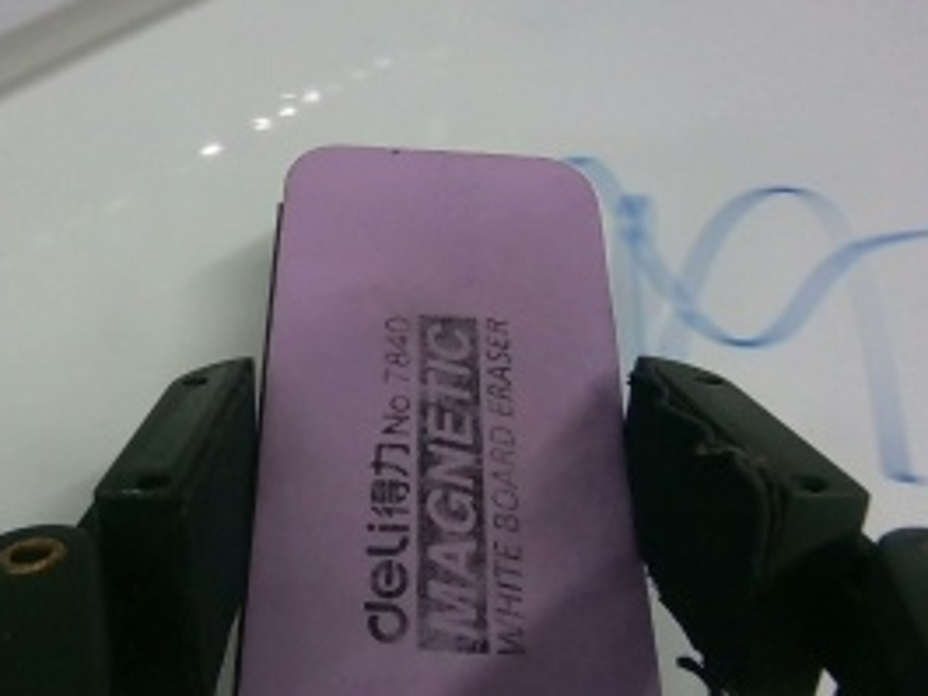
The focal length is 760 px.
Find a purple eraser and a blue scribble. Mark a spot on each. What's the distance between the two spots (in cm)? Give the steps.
Purple eraser: pixel (449, 680), depth ~ 7.9 cm
Blue scribble: pixel (838, 271), depth ~ 14.9 cm
Difference in the image plane ~ 10.0 cm
Depth difference = 14.9 - 7.9 = 7.0 cm
Distance = sqrt(difference in the image plane**2 + depth difference**2) = sqrt(10.0**2 + 7.0**2) = 12.2 cm
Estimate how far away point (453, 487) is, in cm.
8.8
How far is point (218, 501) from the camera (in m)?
0.078
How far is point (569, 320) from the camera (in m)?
0.098
